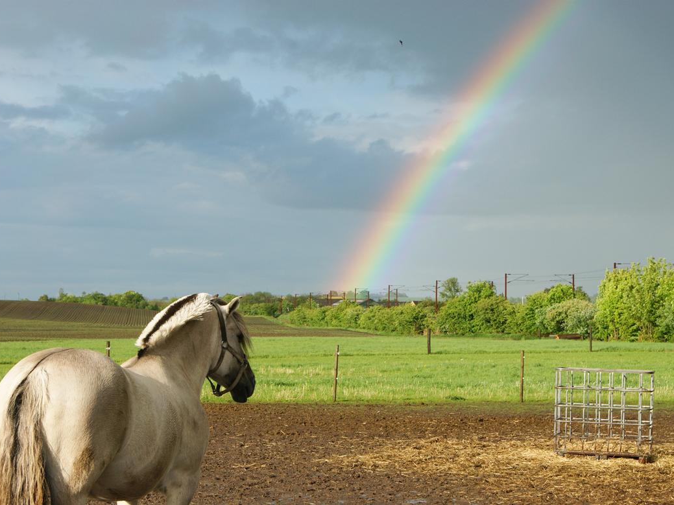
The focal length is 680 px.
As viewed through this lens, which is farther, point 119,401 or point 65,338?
point 65,338

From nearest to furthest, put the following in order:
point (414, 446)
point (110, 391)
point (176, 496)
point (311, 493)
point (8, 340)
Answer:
point (110, 391) → point (176, 496) → point (311, 493) → point (414, 446) → point (8, 340)

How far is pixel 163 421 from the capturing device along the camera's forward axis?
13.5 ft

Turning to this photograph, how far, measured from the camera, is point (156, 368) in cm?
455

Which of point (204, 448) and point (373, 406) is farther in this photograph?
point (373, 406)

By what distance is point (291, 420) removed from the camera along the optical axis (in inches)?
550

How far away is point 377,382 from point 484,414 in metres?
7.23

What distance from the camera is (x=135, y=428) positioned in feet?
12.7

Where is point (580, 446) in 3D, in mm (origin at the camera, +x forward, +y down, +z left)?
(10613, 3062, -3826)

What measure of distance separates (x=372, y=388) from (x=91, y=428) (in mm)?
17189

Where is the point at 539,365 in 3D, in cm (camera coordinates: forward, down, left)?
(3048, 513, -913)

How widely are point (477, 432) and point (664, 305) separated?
5730 cm

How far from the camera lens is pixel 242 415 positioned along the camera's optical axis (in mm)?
14757

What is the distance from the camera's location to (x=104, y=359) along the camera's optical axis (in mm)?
3822

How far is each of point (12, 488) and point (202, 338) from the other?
1.72m

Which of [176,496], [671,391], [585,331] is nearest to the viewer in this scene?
[176,496]

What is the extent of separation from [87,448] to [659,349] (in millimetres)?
47472

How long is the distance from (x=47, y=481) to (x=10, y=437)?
0.97ft

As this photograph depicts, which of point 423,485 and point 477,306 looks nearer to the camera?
point 423,485

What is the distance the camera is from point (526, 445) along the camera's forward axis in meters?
11.1

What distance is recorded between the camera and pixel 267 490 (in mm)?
7961

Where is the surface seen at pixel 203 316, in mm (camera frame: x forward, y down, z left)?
(4861, 454, 953)

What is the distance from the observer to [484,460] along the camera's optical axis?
988 centimetres
